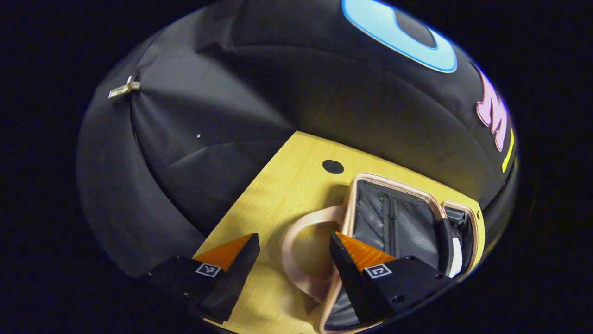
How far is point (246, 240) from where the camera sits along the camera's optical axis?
4.72 inches

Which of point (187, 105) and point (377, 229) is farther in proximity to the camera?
point (187, 105)

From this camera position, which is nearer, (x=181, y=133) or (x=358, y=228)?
(x=358, y=228)

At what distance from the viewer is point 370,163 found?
0.39 meters

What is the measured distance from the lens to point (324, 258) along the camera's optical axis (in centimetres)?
17.0

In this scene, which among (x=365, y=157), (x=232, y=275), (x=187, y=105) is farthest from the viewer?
(x=365, y=157)

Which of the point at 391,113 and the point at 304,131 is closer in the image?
the point at 391,113

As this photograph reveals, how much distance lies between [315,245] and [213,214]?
0.29 meters

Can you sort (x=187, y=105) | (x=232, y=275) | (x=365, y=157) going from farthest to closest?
1. (x=365, y=157)
2. (x=187, y=105)
3. (x=232, y=275)

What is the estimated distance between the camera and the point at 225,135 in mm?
384

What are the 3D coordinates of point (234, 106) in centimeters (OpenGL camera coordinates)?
(-17.2, 18.8, -33.3)

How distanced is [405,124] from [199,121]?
1.715ft

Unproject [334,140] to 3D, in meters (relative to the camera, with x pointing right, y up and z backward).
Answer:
(0.102, 0.101, -0.430)

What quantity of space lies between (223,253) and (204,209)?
31.8cm

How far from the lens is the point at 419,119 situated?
24.2 cm

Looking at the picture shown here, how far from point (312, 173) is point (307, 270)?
0.22 metres

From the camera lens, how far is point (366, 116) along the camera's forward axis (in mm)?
306

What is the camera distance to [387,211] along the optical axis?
20.3 centimetres

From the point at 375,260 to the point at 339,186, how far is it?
22.8cm

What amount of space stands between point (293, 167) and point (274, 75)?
0.25 meters

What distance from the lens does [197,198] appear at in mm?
336

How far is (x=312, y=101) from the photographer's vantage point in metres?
0.32

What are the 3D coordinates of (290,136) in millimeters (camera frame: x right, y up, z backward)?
(-30, 123, -468)
